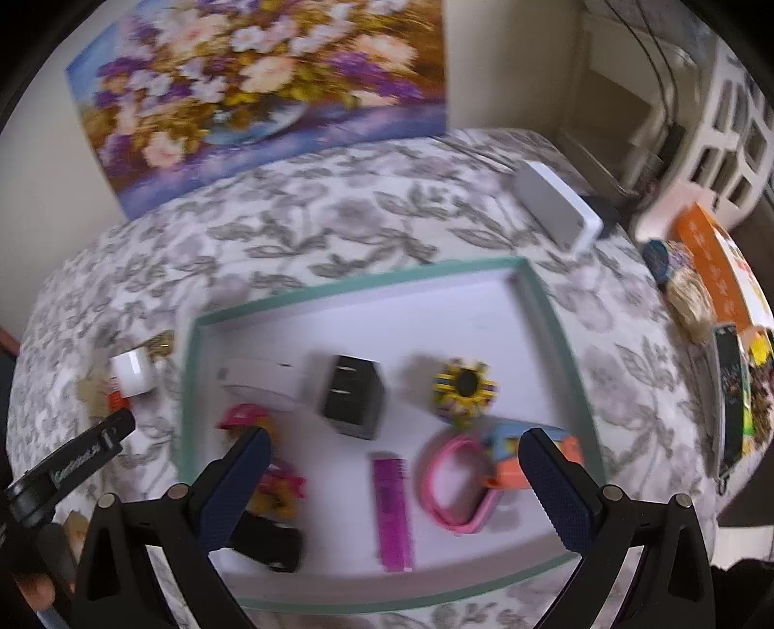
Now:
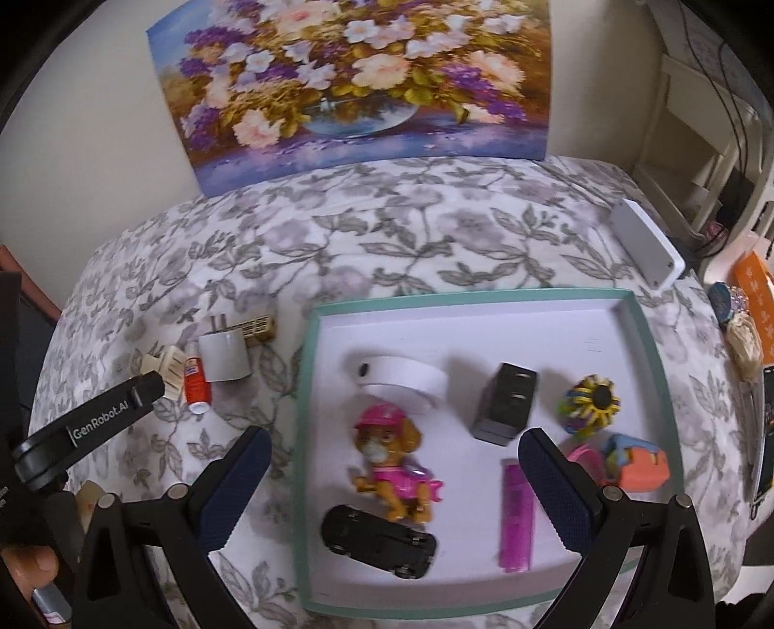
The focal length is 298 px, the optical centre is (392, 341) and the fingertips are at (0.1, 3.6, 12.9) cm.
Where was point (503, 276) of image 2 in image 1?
[376, 261]
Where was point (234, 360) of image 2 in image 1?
[141, 375]
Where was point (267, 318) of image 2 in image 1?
[165, 333]
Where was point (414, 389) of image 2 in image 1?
[265, 389]
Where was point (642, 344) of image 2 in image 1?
[542, 315]
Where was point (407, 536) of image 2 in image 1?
[274, 531]
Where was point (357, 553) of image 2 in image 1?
[239, 546]
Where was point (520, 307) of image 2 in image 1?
[391, 291]
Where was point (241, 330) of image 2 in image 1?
[145, 347]
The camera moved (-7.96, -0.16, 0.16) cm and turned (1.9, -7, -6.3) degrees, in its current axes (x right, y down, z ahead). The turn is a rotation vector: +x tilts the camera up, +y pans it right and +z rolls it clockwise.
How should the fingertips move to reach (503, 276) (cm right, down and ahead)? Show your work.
In image 1: (376, 261)
Lens distortion: too large to triangulate
Estimated depth ≈ 26.7 cm
Right of the camera ≈ 10.6 cm
Down from the camera ≈ -6.2 cm
From the fingertips = (right, down, depth) - fingertips = (10.6, -6.2, 26.7) - (0.1, 3.6, 12.9) = (10.5, -9.8, 13.8) cm
Between the fingers? no
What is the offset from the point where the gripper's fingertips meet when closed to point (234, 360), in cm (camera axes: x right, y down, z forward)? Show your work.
In image 1: (141, 375)
Lens distortion: too large to triangulate
Estimated depth ≈ 22.8 cm
Right of the camera ≈ -13.4 cm
Down from the camera ≈ 1.6 cm
From the fingertips = (right, down, depth) - fingertips = (-13.4, 1.6, 22.8) - (0.1, 3.6, 12.9) = (-13.5, -2.0, 9.9) cm
Between the fingers? no
